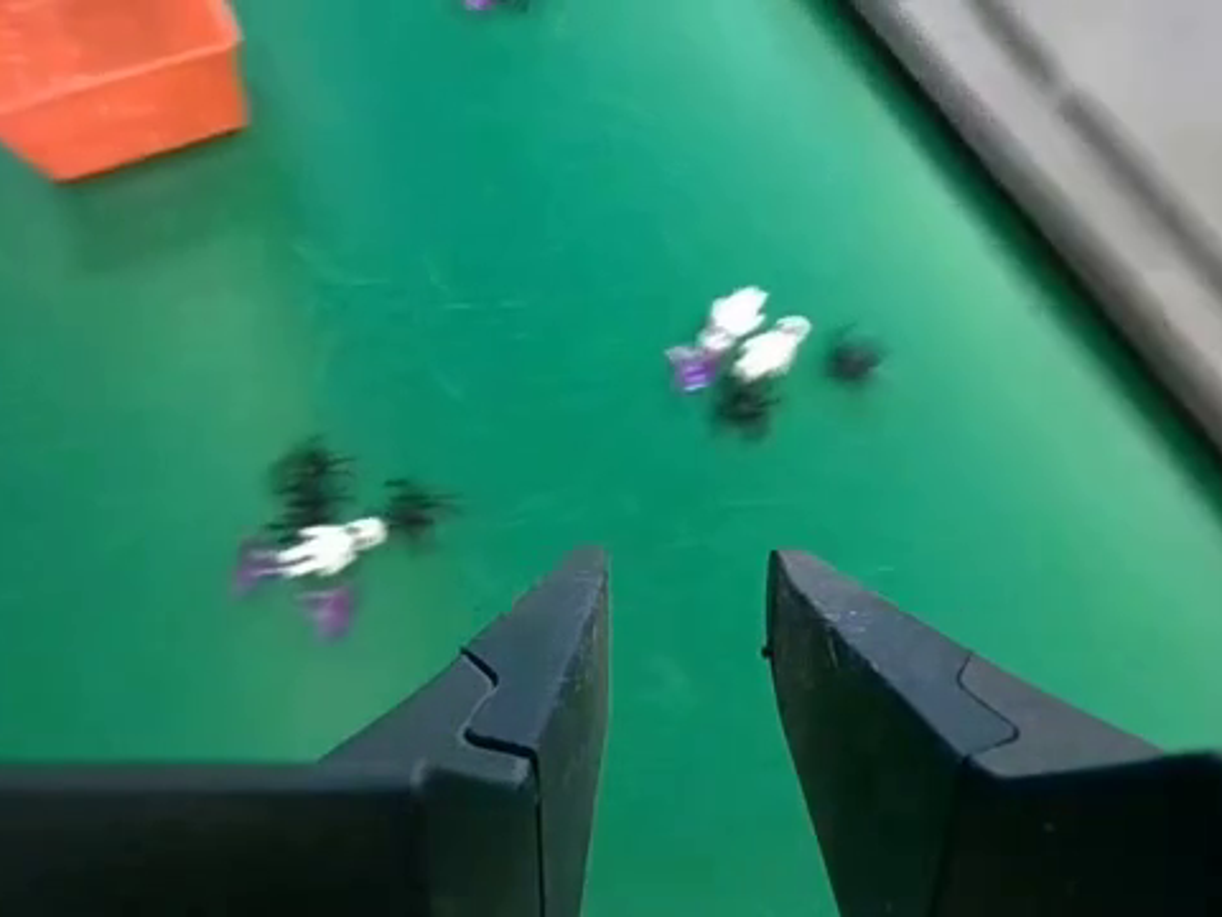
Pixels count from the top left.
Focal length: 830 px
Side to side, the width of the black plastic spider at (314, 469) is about 3.0 centimeters.
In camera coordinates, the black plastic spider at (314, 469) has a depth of 33.5 centimeters.
